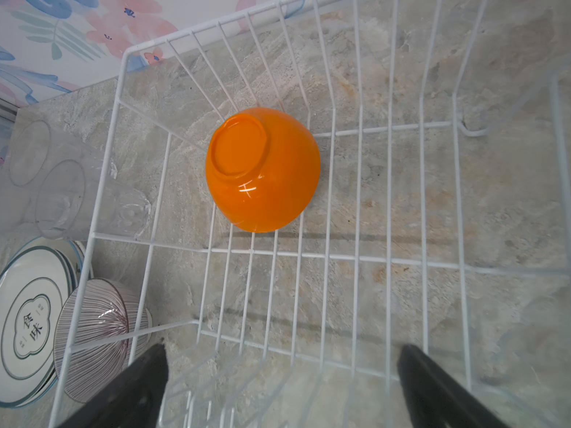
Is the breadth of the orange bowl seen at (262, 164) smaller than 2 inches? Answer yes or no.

no

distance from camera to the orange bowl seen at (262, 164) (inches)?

7.7 inches

